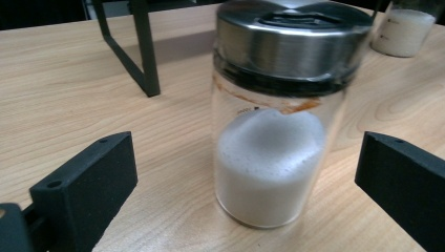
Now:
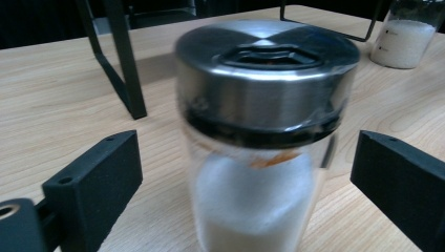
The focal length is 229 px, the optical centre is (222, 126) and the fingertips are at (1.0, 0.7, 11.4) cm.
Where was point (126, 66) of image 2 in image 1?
[144, 45]
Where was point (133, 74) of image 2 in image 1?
[150, 52]
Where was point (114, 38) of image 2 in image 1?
[134, 17]
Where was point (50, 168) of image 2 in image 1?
[74, 138]
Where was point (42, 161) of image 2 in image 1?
[65, 131]
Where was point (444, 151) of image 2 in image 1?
[437, 130]
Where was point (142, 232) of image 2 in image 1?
[165, 192]
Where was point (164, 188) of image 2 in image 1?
[181, 156]
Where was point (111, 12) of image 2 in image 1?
out of view
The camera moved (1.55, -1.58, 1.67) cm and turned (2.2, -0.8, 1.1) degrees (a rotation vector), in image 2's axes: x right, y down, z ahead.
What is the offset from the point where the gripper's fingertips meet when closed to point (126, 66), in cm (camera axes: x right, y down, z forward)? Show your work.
Same point in image 1: (144, 45)
Lens distortion: small
Corrected for the turn = (144, 45) rotated by (-2.2, 0.8, -1.1) degrees = (147, 57)
Disparity in x = 147 - 126 = 21 px
Pixels from centre = 147 - 222 = -75 px
Depth = (focal length × move right - pixels from centre × move ahead) / disparity = (229 × 1.55 - (-75) × 1.67) / 21 = (354.95 - (-125.25)) / 21 = 480.2 / 21 = 22.9 cm
Right of the camera = (x - centre x) × depth / focal length = (126 - 222) × 22.9 / 229 = -9.6 cm
Down from the camera = (y - centre y) × depth / focal length = (66 - 126) × 22.9 / 229 = -6.0 cm
From the fingertips = (right, down, depth) - fingertips = (-9.6, -6.0, 22.9) - (1.0, 0.7, 11.4) = (-10.6, -6.7, 11.5) cm
Is that point where the fingertips would close? no
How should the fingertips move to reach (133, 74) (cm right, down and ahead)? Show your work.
Same point in image 1: (150, 52)
Lens distortion: small
Corrected for the turn = (150, 52) rotated by (-2.2, 0.8, -1.1) degrees = (153, 63)
Disparity in x = 153 - 133 = 20 px
Pixels from centre = 153 - 222 = -69 px
Depth = (focal length × move right - pixels from centre × move ahead) / disparity = (229 × 1.55 - (-69) × 1.67) / 20 = (354.95 - (-115.23)) / 20 = 470.18 / 20 = 23.5 cm
Right of the camera = (x - centre x) × depth / focal length = (133 - 222) × 23.5 / 229 = -9.1 cm
Down from the camera = (y - centre y) × depth / focal length = (74 - 126) × 23.5 / 229 = -5.3 cm
From the fingertips = (right, down, depth) - fingertips = (-9.1, -5.3, 23.5) - (1.0, 0.7, 11.4) = (-10.1, -6.0, 12.1) cm
Is that point where the fingertips would close? no
